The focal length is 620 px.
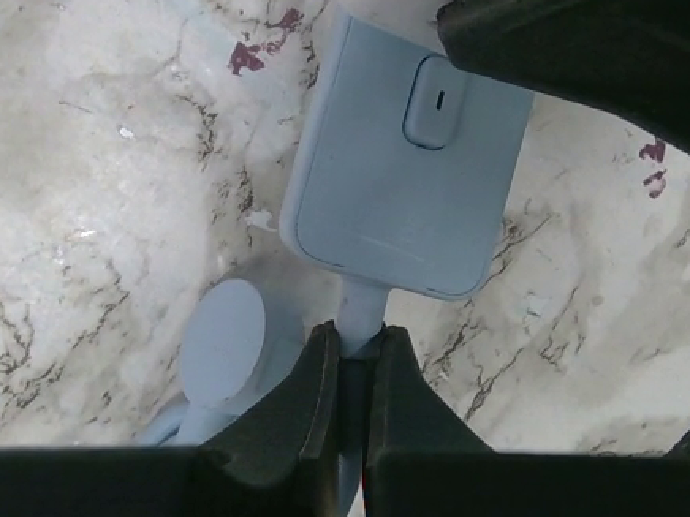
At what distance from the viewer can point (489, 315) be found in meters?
0.207

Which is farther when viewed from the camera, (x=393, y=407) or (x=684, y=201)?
(x=684, y=201)

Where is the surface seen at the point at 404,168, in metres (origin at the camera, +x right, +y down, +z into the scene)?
(0.012, -0.018, 0.125)

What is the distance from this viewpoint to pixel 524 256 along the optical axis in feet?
0.669

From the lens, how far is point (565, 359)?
21.5cm

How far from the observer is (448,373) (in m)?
0.209

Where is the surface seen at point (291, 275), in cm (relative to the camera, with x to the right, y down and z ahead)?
(-1.6, 0.5, 19.4)

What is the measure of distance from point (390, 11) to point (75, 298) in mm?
131

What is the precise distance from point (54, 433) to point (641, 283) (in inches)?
7.85

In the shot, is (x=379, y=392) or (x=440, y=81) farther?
(x=440, y=81)

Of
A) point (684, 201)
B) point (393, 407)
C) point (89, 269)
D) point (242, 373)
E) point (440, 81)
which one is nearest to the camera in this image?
point (393, 407)

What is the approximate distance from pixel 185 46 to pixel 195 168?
0.110ft

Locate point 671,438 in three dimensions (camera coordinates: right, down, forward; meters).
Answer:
(0.127, 0.070, 0.229)

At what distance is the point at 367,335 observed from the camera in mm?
134

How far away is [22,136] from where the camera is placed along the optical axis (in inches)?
6.88

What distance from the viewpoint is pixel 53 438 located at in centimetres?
19.4

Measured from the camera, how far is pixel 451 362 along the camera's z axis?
0.208 m

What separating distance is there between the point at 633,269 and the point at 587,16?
0.161 metres

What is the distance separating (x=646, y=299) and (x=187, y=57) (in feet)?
0.563

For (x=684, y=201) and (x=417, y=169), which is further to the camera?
(x=684, y=201)

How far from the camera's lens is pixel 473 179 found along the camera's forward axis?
127mm

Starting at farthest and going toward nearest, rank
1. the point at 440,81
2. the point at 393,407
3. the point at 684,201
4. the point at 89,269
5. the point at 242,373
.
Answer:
the point at 684,201
the point at 89,269
the point at 242,373
the point at 440,81
the point at 393,407

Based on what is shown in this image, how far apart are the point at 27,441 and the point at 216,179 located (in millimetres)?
98
